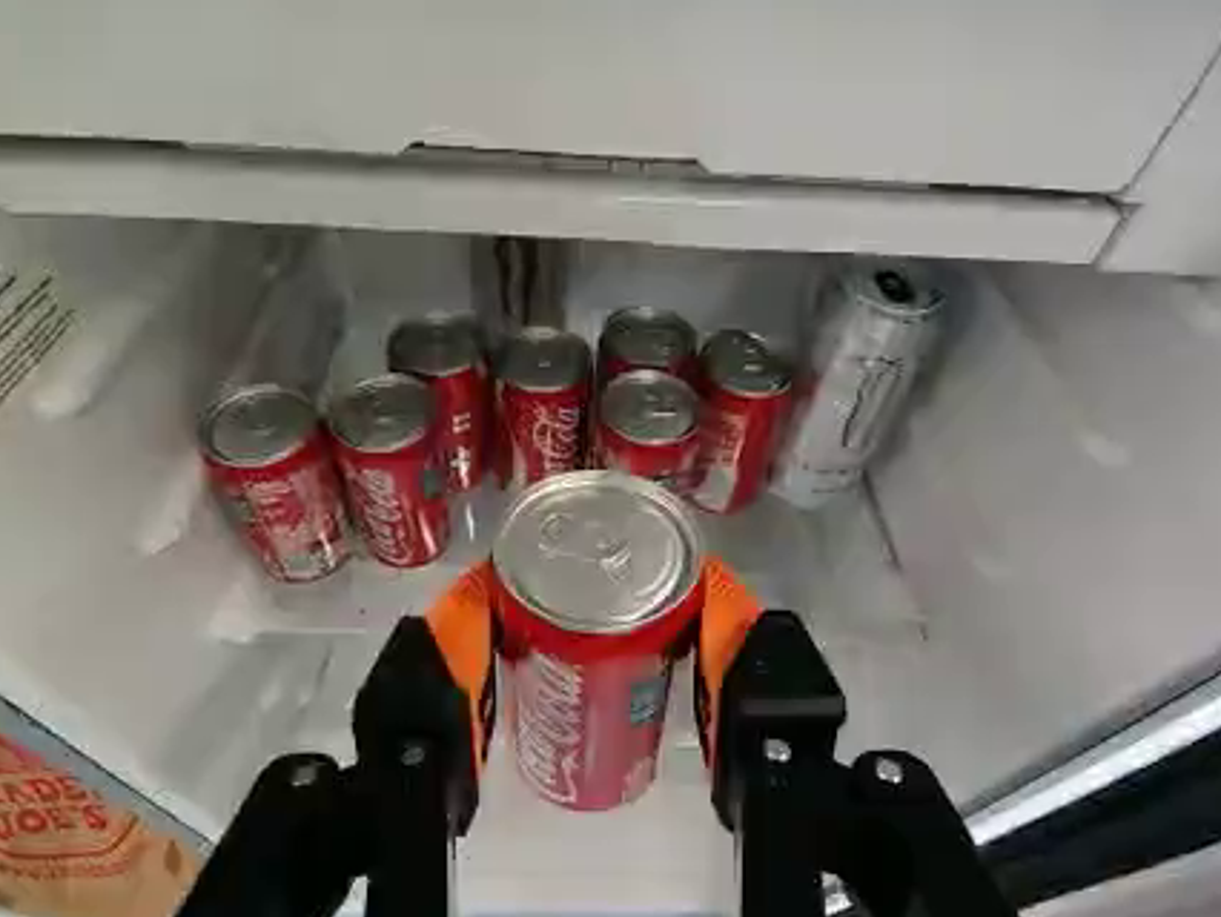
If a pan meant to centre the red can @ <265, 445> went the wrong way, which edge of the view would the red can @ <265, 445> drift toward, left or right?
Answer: Left
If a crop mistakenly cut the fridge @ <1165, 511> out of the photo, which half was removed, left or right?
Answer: Right
